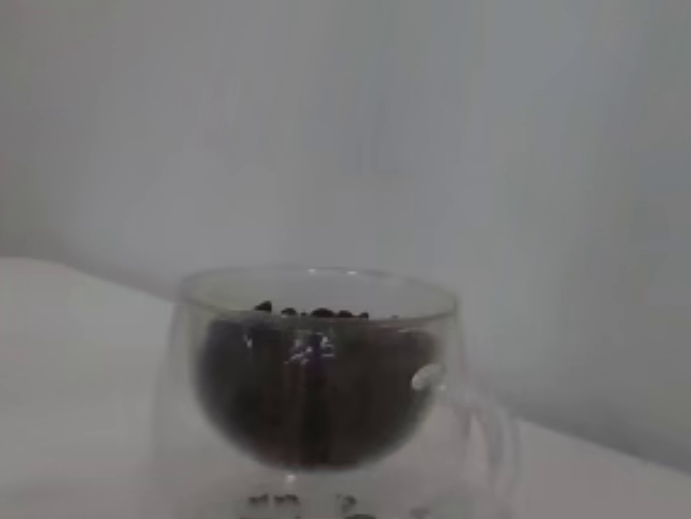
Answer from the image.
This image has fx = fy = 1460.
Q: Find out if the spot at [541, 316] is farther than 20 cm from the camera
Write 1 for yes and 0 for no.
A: 1
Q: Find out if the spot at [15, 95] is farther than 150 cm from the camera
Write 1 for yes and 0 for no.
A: 0
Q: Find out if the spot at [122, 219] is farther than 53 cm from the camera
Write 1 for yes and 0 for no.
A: 1
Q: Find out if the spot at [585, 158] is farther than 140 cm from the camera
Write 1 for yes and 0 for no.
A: 0
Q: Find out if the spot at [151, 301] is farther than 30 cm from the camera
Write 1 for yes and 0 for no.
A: 1
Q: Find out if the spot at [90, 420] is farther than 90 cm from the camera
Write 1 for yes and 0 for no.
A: 0
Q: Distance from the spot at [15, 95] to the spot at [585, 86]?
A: 36.0 cm
